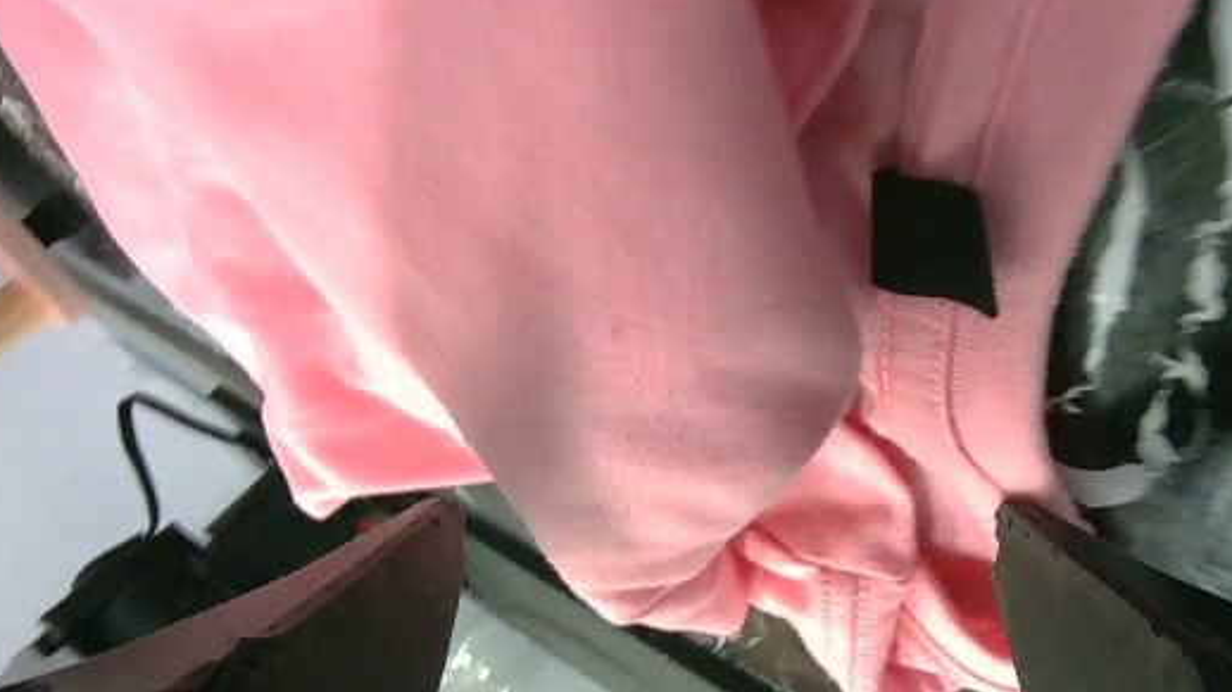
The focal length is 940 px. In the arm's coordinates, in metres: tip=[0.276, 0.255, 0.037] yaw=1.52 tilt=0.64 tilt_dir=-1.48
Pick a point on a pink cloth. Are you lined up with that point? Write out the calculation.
Pink cloth: at (495, 122)
Where the gripper would land if lowered straight down: (723, 521)
Error right in the image: about -0.018 m
Error up in the image: about 0.075 m
Image right, in the arm's axes = (cos(yaw), sin(yaw)) = (cos(1.52), sin(1.52)) = (0.051, 0.999)
Image up, in the arm's axes = (-sin(yaw), cos(yaw)) = (-0.999, 0.051)
Move = error right * image right + error up * image up = -0.018 * (0.051, 0.999) + 0.075 * (-0.999, 0.051) = (-0.076, -0.014) m
Goal = tip + move = (0.276, 0.255) + (-0.076, -0.014) = (0.200, 0.241) m
Distance to move = sqrt((-0.076)^2 + (-0.014)^2) = 0.077 m
Lined up (within 0.02 m)? 0.077 >= 0.02, so no
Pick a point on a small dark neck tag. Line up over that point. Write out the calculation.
Small dark neck tag: at (928, 222)
Where the gripper would land if lowered straight down: (723, 521)
Error right in the image: about 0.015 m
Error up in the image: about 0.057 m
Image right, in the arm's axes = (cos(yaw), sin(yaw)) = (cos(1.52), sin(1.52)) = (0.051, 0.999)
Image up, in the arm's axes = (-sin(yaw), cos(yaw)) = (-0.999, 0.051)
Move = error right * image right + error up * image up = 0.015 * (0.051, 0.999) + 0.057 * (-0.999, 0.051) = (-0.056, 0.018) m
Goal = tip + move = (0.276, 0.255) + (-0.056, 0.018) = (0.220, 0.273) m
Distance to move = sqrt((-0.056)^2 + 0.018^2) = 0.059 m
Lined up before moving (within 0.02 m)? 0.059 >= 0.02, so no
